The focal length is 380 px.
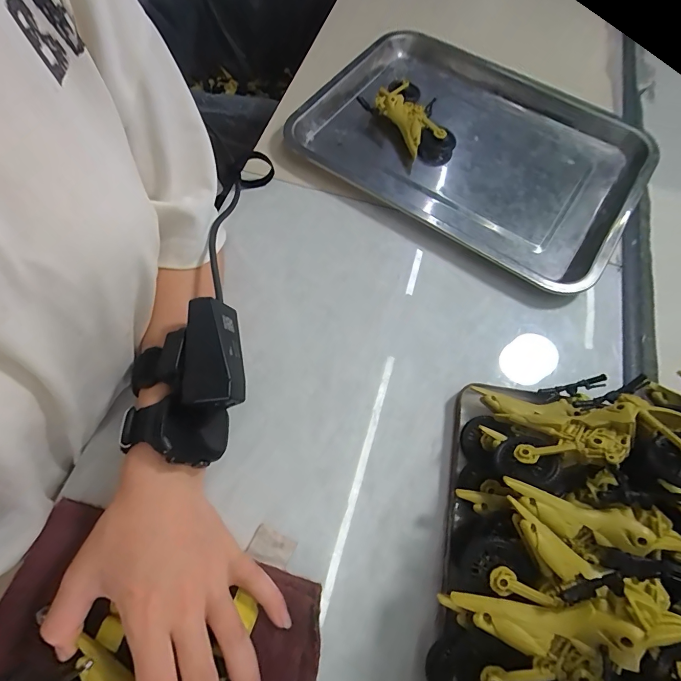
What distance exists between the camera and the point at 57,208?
6.83 inches

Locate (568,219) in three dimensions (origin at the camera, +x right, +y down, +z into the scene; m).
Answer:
(0.246, -0.131, 0.408)

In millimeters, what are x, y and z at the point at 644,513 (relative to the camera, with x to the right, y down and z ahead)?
(174, 99, 217)

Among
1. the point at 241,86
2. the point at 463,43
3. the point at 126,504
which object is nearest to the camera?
the point at 126,504

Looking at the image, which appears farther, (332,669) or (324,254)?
(324,254)

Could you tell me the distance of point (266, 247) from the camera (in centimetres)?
36.8

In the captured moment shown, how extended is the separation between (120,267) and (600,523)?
312 millimetres

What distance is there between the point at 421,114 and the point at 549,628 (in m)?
0.454

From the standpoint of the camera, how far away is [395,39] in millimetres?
465

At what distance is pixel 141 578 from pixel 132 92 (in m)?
0.278

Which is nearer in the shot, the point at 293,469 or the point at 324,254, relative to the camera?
the point at 293,469

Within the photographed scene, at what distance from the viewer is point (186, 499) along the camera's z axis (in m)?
0.243

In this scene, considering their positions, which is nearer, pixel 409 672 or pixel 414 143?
pixel 409 672

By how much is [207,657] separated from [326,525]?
9.8cm

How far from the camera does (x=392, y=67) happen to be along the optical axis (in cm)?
47.4

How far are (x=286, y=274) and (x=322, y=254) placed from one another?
0.139 ft

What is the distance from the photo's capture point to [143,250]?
0.733 feet

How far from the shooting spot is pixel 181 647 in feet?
0.693

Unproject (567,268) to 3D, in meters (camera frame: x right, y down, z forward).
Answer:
(0.222, -0.071, 0.371)

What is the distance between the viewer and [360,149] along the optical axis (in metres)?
0.427

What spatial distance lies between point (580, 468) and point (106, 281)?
30.3 cm

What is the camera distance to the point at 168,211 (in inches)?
10.32

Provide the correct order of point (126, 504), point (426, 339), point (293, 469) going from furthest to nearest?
point (426, 339)
point (293, 469)
point (126, 504)
